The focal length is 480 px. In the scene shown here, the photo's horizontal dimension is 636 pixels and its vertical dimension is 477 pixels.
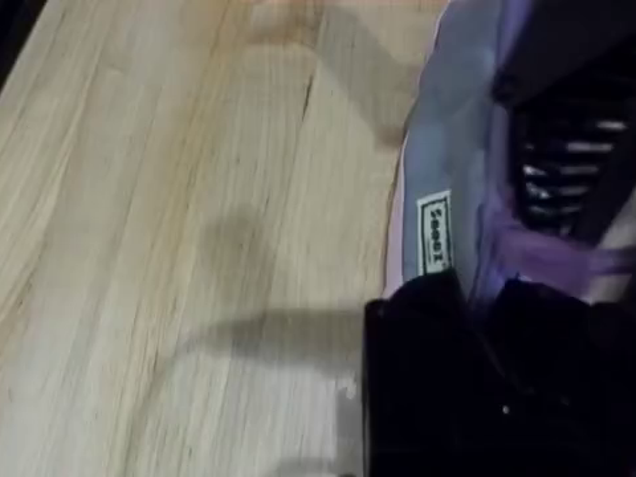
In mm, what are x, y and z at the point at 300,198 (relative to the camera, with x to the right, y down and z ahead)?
(-10, -23, 281)

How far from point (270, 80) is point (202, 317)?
149 millimetres

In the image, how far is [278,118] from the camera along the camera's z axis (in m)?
0.295

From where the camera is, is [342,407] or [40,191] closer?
[342,407]

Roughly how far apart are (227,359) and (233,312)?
0.026 metres

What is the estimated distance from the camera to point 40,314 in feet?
0.922

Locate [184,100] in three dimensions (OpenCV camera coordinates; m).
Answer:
(-0.082, -0.085, 0.306)

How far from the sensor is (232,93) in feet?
0.995

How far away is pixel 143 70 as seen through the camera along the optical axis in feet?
1.031

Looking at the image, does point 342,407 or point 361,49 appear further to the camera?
point 361,49

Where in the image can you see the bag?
(443, 158)

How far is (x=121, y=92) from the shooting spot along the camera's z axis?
31.2 centimetres

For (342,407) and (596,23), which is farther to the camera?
(342,407)

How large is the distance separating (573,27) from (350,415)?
200 millimetres

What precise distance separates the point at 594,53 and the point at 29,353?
298 mm

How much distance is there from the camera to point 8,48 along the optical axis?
323mm

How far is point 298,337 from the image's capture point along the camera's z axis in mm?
261

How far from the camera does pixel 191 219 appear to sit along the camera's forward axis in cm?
28.5
